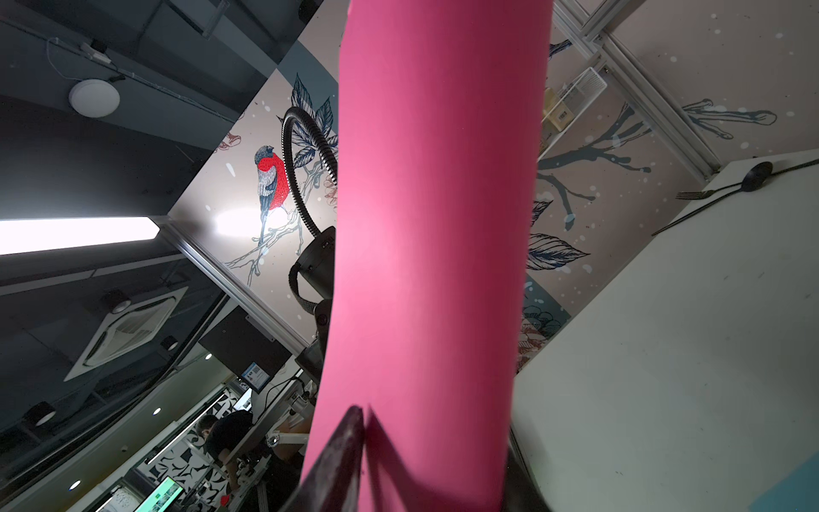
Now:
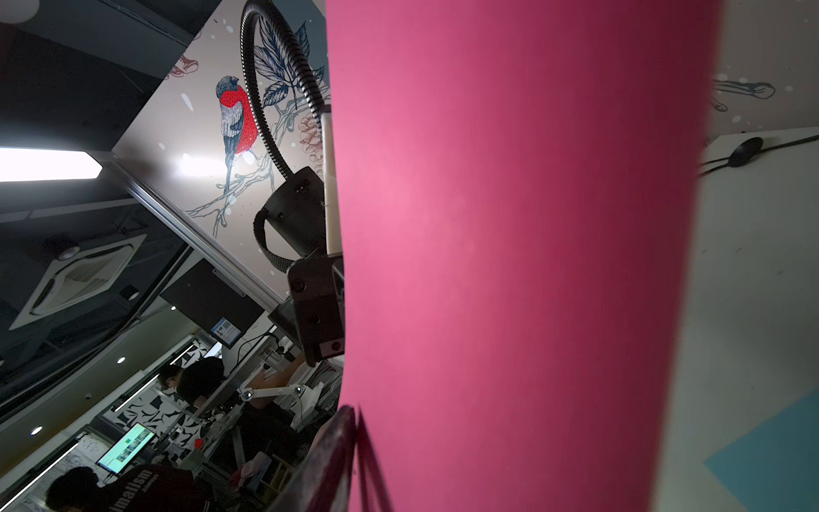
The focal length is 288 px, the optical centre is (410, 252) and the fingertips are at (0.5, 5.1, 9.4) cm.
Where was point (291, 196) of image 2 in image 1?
[318, 251]
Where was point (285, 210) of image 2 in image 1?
[313, 263]
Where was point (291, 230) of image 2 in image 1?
[318, 279]
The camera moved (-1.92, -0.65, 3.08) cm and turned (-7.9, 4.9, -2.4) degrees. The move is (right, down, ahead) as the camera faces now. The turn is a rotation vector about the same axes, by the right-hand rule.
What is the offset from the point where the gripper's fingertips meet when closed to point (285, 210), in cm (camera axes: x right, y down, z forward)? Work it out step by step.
In image 1: (313, 263)
Lens distortion: small
Corrected for the turn = (313, 263) rotated by (7.9, -4.9, 2.4) degrees = (285, 218)
Disparity in y = 218 - 210 = 8 px, too small to triangulate
Estimated depth ≈ 24.0 cm
Right of the camera ≈ -10.5 cm
Down from the camera ≈ -3.3 cm
From the fingertips = (right, down, depth) - fingertips = (-10.5, -3.3, 24.0) - (0.5, 5.1, 9.4) = (-11.0, -8.4, 14.6) cm
If I closed now, would that point be between the fingertips? no
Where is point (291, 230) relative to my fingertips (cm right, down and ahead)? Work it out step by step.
In image 1: (318, 279)
Lens distortion: small
Corrected for the turn = (318, 279) rotated by (7.9, -4.9, 2.4) degrees = (290, 235)
Disparity in y = 235 - 230 = 5 px, too small to triangulate
Estimated depth ≈ 24.5 cm
Right of the camera = (x - centre x) * depth / focal length = (291 - 410) * 24.5 / 288 = -10.1 cm
Down from the camera = (y - centre y) * depth / focal length = (230 - 252) * 24.5 / 288 = -1.9 cm
From the fingertips = (right, down, depth) - fingertips = (-10.1, -1.9, 24.5) - (0.5, 5.1, 9.4) = (-10.6, -7.0, 15.1) cm
If I closed now, would that point be between the fingertips? no
